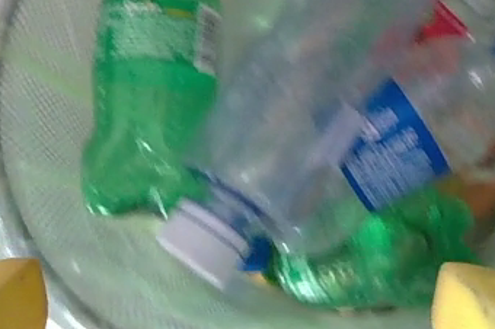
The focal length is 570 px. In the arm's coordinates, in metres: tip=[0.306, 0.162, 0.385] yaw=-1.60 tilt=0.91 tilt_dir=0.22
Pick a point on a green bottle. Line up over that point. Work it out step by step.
Green bottle: pixel (155, 66)
Spot straight below the gripper: (337, 308)
Offset right in the image ~ -0.073 m
Offset up in the image ~ 0.099 m
Image right, in the arm's axes = (cos(yaw), sin(yaw)) = (cos(-1.60), sin(-1.60)) = (-0.029, -1.000)
Image up, in the arm's axes = (-sin(yaw), cos(yaw)) = (1.000, -0.029)
Move = offset right * image right + offset up * image up = -0.073 * (-0.029, -1.000) + 0.099 * (1.000, -0.029) = (0.101, 0.070) m
Goal = tip + move = (0.306, 0.162) + (0.101, 0.070) = (0.407, 0.232) m
Distance to move = sqrt(0.101**2 + 0.070**2) = 0.123 m
Lined up to begin with (within 0.02 m)? 0.123 >= 0.02, so no
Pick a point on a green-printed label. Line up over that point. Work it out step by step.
Green-printed label: pixel (157, 29)
Spot straight below the gripper: (337, 308)
Offset right in the image ~ -0.071 m
Offset up in the image ~ 0.114 m
Image right, in the arm's axes = (cos(yaw), sin(yaw)) = (cos(-1.60), sin(-1.60)) = (-0.029, -1.000)
Image up, in the arm's axes = (-sin(yaw), cos(yaw)) = (1.000, -0.029)
Move = offset right * image right + offset up * image up = -0.071 * (-0.029, -1.000) + 0.114 * (1.000, -0.029) = (0.116, 0.068) m
Goal = tip + move = (0.306, 0.162) + (0.116, 0.068) = (0.422, 0.230) m
Distance to move = sqrt(0.116**2 + 0.068**2) = 0.134 m
Lined up to begin with (within 0.02 m)? 0.134 >= 0.02, so no
